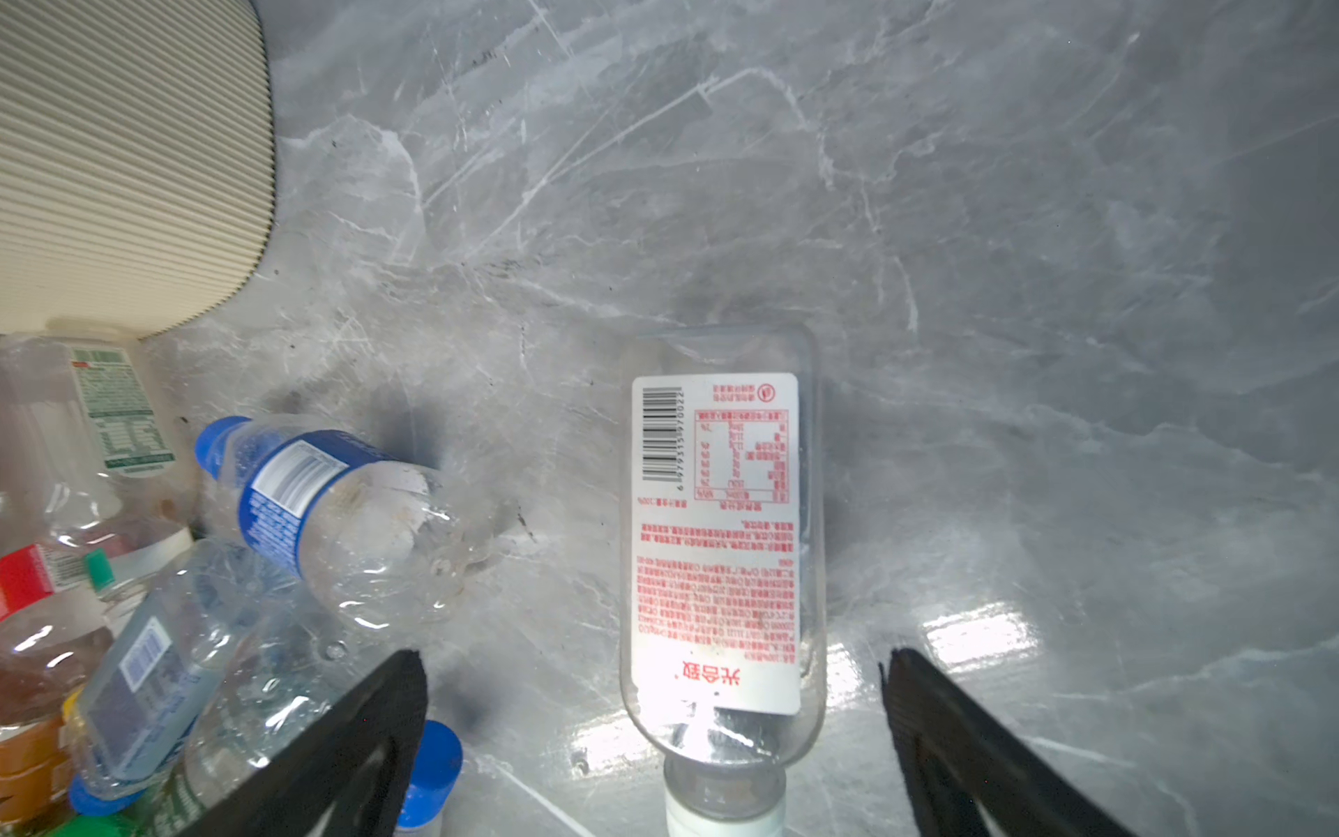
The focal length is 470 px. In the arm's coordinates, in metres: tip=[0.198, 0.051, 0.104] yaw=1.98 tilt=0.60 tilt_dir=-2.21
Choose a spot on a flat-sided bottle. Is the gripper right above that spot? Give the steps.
Flat-sided bottle: pixel (720, 552)
Going straight down, the gripper lands at: (703, 593)
Gap right in the picture ≈ 0.006 m
Gap up in the picture ≈ 0.012 m
Picture right, in the arm's axes = (cos(yaw), sin(yaw)) = (cos(1.98), sin(1.98)) = (-0.398, 0.917)
Picture up, in the arm's axes = (-sin(yaw), cos(yaw)) = (-0.917, -0.398)
Move = gap right × picture right + gap up × picture up = 0.006 × (-0.398, 0.917) + 0.012 × (-0.917, -0.398) = (-0.013, 0.001) m
Goal = tip + move = (0.198, 0.051) + (-0.013, 0.001) = (0.185, 0.052) m
Distance to move = √((-0.013)² + 0.001²) = 0.013 m
Lined up (within 0.02 m)? 0.013 < 0.02, so yes
